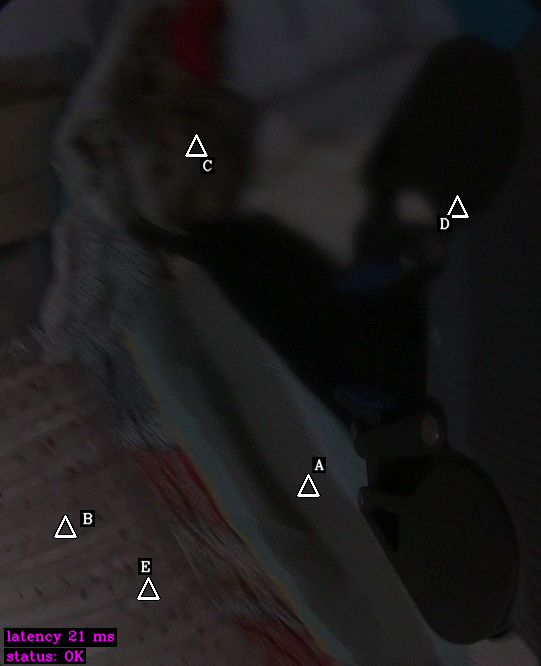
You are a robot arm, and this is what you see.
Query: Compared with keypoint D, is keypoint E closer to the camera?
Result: no
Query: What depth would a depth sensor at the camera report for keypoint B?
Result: 32.4 inches
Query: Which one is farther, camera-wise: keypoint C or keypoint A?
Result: keypoint A
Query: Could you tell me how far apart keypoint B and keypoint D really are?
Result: 52.5 inches
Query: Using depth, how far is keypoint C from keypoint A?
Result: 18.5 inches
